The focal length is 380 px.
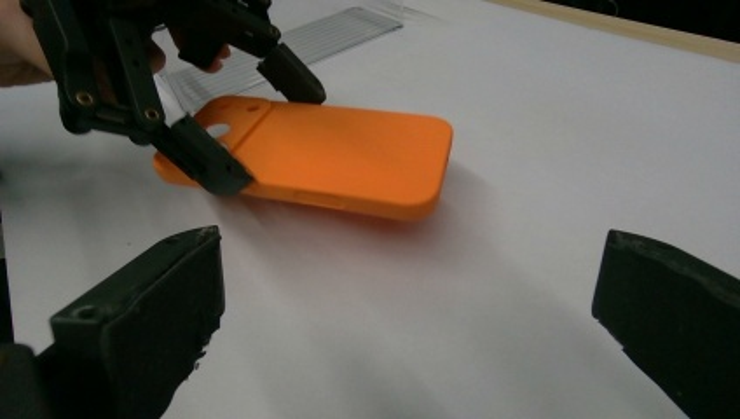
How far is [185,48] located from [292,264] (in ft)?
0.46

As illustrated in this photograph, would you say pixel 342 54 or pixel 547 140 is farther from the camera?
pixel 342 54

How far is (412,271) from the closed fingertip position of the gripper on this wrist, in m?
0.09

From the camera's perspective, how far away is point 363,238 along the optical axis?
0.702ft

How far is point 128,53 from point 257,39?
0.247ft

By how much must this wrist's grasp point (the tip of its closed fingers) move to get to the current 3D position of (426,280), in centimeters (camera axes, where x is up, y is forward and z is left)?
(-2.9, 7.8, -2.0)

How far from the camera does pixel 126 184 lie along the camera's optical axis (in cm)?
27.2

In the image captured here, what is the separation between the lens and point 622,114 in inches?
10.49

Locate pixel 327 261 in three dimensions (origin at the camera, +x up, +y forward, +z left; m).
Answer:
(-0.028, 0.206, 0.023)

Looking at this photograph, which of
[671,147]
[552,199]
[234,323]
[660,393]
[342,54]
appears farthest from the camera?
[342,54]

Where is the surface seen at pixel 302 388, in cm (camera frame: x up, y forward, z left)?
(-7.6, 16.0, 2.8)

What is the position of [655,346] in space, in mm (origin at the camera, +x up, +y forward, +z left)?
(-28, 76, -58)

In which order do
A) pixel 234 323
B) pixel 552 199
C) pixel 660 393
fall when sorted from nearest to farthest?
pixel 660 393
pixel 234 323
pixel 552 199

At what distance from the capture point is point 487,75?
0.32 meters

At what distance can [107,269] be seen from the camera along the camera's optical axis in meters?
0.22

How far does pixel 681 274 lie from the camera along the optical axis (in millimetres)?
70

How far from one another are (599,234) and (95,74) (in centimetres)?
24.7

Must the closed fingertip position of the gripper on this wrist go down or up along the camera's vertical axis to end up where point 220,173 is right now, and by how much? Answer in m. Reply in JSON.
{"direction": "up", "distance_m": 0.023}

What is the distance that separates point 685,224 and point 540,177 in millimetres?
75

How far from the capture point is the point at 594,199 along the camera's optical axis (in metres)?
0.21

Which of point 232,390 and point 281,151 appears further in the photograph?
point 281,151

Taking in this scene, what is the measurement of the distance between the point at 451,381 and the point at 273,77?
0.19 m

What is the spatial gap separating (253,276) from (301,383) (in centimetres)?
6.6

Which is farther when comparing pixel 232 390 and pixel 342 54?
pixel 342 54

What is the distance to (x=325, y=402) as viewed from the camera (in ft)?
0.51

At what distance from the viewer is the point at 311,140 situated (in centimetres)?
20.4

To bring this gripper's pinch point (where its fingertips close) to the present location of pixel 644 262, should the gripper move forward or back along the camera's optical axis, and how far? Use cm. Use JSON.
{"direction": "back", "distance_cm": 3.6}
